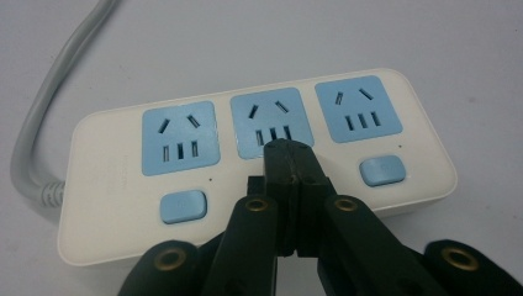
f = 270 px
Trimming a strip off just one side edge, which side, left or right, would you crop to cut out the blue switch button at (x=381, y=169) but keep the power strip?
Right

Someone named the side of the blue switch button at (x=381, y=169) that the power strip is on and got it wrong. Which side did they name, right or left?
Right

